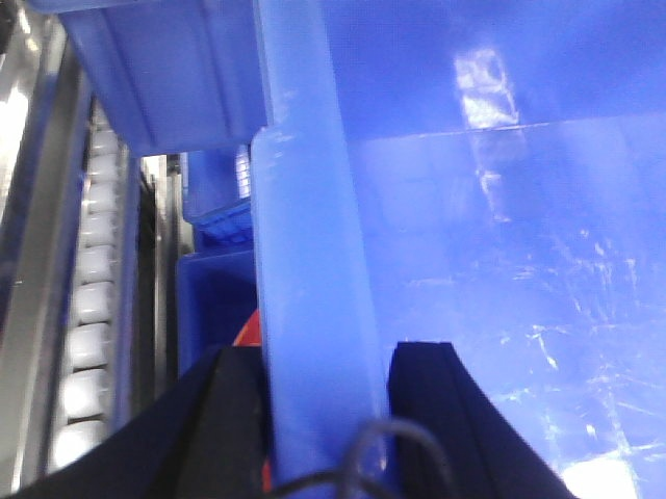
Is it the spot at (529, 35) or the spot at (106, 217) that's closer to the camera?
Options: the spot at (106, 217) | the spot at (529, 35)
-> the spot at (529, 35)
Could you estimate how far the spot at (593, 247) is from the camera?
Options: 0.30 m | 0.20 m
-> 0.30 m
Depth to the spot at (354, 89), please.
Options: 0.28 m | 0.14 m
-> 0.28 m
Tell me how far into the scene the spot at (18, 185) sits, measured from the camera.
Options: 0.32 m | 0.52 m
-> 0.52 m
how far behind the spot at (406, 417), depth-wise, is the spot at (471, 355)?
Options: 0.10 m | 0.06 m | 0.18 m
-> 0.18 m
I want to know how far the spot at (354, 89) is from the spot at (18, 185).
Options: 0.39 m | 0.76 m
-> 0.39 m
So how far is the spot at (106, 217) from the spot at (406, 417)?
Options: 0.33 m | 0.66 m | 0.23 m | 0.46 m
-> 0.46 m
